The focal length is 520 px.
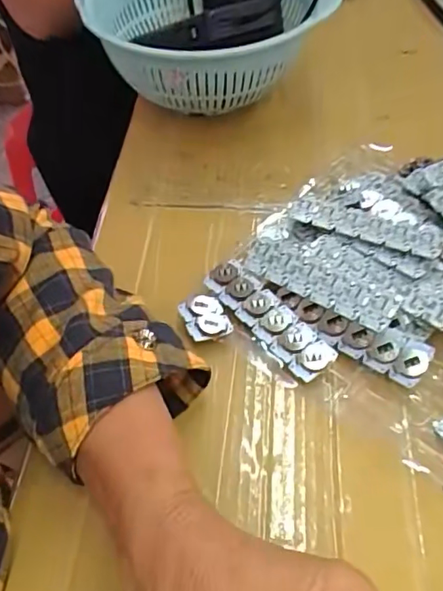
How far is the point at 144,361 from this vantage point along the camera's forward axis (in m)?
0.272

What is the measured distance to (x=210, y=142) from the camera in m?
0.603

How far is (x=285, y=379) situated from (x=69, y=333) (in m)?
0.141

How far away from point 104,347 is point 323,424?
14.5cm

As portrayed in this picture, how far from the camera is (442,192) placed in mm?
394

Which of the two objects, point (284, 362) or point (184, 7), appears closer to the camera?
point (284, 362)

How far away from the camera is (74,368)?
0.262 m

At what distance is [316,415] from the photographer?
32.1 centimetres

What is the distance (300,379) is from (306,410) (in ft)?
0.067

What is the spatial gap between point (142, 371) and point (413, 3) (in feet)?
2.075

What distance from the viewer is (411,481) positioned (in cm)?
29.2

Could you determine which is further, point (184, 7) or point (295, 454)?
point (184, 7)

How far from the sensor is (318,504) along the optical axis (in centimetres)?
29.0

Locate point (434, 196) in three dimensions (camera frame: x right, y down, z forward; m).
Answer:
(0.155, -0.071, 0.394)

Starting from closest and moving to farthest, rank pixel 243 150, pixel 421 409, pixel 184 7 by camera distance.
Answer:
pixel 421 409 < pixel 184 7 < pixel 243 150

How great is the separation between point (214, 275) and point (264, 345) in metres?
0.066

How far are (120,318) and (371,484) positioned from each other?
17.3 centimetres

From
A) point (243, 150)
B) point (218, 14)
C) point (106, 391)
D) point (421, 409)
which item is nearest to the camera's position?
point (106, 391)

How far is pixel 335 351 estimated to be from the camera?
0.338m

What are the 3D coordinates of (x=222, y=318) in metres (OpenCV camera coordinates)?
(0.001, 0.016, 0.356)

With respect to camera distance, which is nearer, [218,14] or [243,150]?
[218,14]

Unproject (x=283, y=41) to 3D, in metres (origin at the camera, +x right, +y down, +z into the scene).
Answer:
(0.049, -0.204, 0.438)

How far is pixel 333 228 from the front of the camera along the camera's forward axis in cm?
39.1
